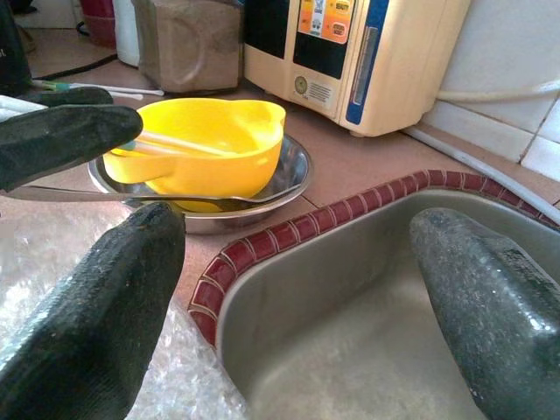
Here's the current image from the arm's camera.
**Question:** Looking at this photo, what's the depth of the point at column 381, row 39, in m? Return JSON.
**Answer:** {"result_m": 0.309}

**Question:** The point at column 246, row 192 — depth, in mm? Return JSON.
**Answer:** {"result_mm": 237}

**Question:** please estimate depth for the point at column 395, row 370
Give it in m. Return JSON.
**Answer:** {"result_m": 0.343}

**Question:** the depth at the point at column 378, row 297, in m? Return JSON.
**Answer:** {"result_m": 0.394}

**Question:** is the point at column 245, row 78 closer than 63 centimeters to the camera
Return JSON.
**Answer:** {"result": true}

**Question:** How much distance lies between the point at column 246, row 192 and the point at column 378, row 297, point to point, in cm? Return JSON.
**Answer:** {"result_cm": 23.6}

